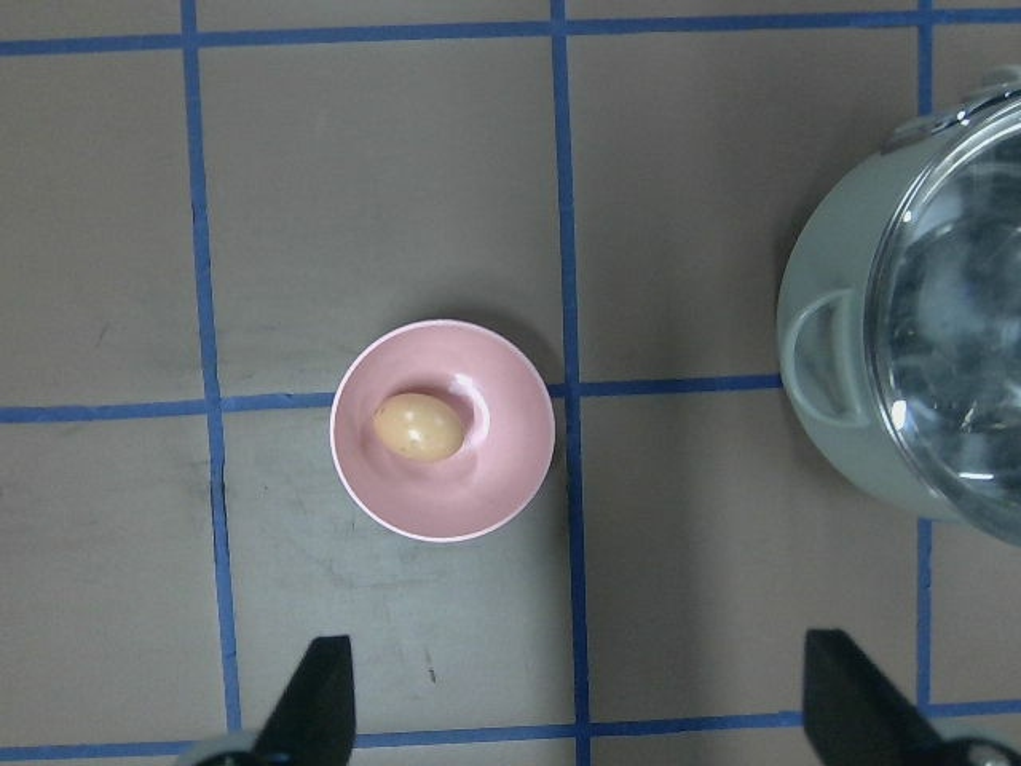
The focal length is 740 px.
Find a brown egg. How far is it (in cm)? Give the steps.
Position in the image: (417, 426)
Opposite edges: (380, 407), (458, 446)
Apparent size = √((458 - 380)² + (446 - 407)²) = 87 px
Real size ≈ 5.6 cm
Depth = focal length · real size / apparent size = 740 · 5.6 / 87 = 47.6 cm
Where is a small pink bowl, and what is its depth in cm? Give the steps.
Position in the image: (455, 498)
Opposite edges: (331, 431), (554, 431)
Apparent size = 554 - 331 = 223 px
Real size ≈ 13.5 cm
Depth = focal length · real size / apparent size = 740 · 13.5 / 223 = 44.8 cm
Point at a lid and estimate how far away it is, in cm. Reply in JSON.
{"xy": [945, 283], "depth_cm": 44.5}
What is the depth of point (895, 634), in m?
0.513
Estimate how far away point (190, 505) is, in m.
0.499
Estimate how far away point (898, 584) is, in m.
0.511
